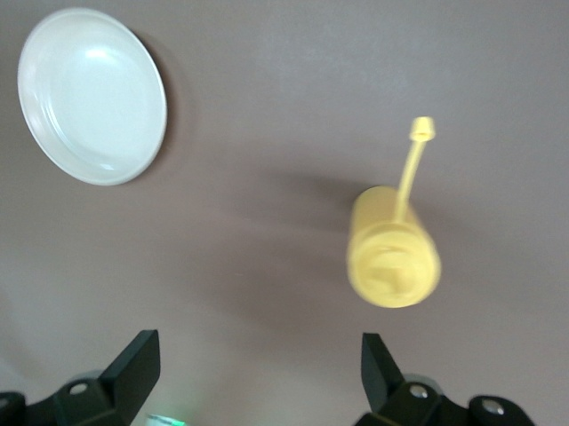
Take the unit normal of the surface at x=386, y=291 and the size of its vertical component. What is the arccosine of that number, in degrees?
Roughly 19 deg
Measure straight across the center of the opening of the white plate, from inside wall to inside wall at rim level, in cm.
Roughly 19 cm
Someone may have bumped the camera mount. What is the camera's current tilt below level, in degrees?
Roughly 70 deg
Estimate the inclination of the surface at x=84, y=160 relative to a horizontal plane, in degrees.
Roughly 24 deg
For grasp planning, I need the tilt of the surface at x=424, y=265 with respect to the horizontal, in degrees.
Roughly 25 deg
